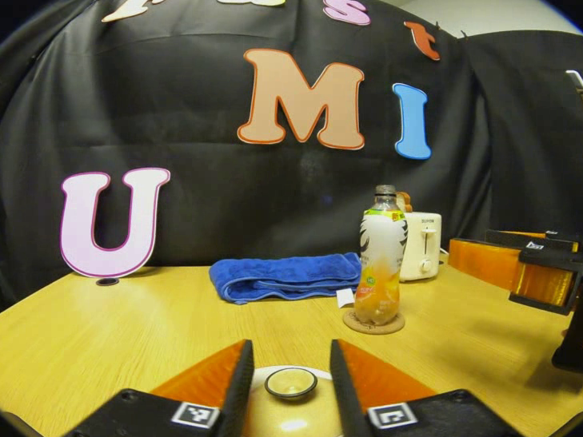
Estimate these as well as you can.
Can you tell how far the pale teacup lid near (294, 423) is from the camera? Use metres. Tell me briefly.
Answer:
The pale teacup lid near (294, 423) sits 0.12 metres from the camera.
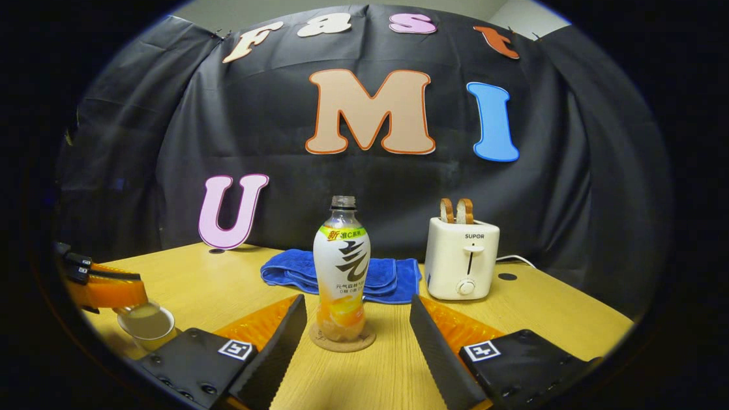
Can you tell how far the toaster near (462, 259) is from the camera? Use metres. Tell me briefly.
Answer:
The toaster near (462, 259) sits 0.32 metres from the camera.
